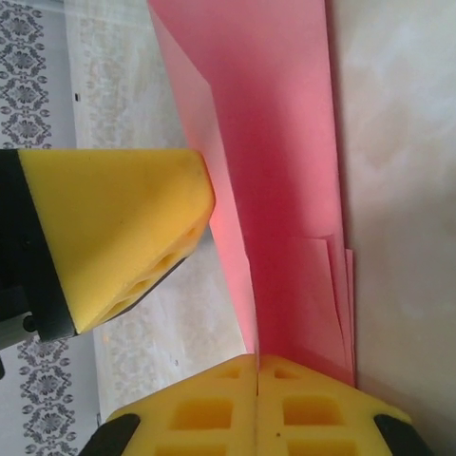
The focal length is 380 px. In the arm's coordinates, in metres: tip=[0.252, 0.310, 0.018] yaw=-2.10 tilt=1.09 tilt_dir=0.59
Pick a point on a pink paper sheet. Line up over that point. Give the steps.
Pink paper sheet: at (260, 52)
Going straight down, the gripper lands at: (299, 363)
Gap right in the image ≈ -0.004 m
Gap up in the image ≈ 0.081 m
Image right, in the arm's axes = (cos(yaw), sin(yaw)) = (cos(-2.10), sin(-2.10)) = (-0.505, -0.863)
Image up, in the arm's axes = (-sin(yaw), cos(yaw)) = (0.863, -0.505)
Move = gap right × image right + gap up × image up = -0.004 × (-0.505, -0.863) + 0.081 × (0.863, -0.505) = (0.072, -0.037) m
Target = tip + move = (0.252, 0.310) + (0.072, -0.037) = (0.324, 0.273) m
Length of the move = √(0.072² + (-0.037)²) = 0.081 m
Lined up before moving (within 0.02 m)? 0.081 ≥ 0.02, so no
